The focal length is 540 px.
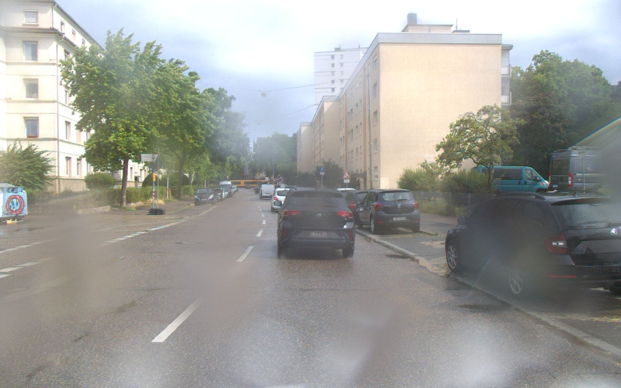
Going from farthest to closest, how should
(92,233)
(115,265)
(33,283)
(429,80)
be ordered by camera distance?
(429,80), (92,233), (115,265), (33,283)

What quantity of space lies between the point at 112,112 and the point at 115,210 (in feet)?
19.8

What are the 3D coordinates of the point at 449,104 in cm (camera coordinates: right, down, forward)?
(1401, -854, 5411)

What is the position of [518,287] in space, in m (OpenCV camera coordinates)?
(3.04, 1.30, 7.87)

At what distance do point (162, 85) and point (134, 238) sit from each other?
64.3 ft

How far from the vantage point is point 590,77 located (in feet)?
219

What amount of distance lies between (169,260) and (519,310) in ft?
23.4

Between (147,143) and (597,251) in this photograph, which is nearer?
(597,251)

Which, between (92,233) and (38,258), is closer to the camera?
(38,258)

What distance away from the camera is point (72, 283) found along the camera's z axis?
8.59 m

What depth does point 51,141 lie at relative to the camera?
4525 cm

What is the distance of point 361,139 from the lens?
65845 mm

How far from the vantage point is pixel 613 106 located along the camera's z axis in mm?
52577

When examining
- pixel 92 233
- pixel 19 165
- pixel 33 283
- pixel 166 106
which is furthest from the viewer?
pixel 166 106

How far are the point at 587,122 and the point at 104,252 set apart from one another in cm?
5611

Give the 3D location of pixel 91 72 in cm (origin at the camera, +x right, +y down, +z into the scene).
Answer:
(-1282, -680, 3181)

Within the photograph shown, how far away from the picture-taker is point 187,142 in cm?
3658

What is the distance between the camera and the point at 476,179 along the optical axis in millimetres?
29893

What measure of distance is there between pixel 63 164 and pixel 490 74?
4117 centimetres

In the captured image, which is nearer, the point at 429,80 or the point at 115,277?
the point at 115,277

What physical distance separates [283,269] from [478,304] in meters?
4.50

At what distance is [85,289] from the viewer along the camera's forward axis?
839 centimetres

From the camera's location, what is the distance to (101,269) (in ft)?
33.2
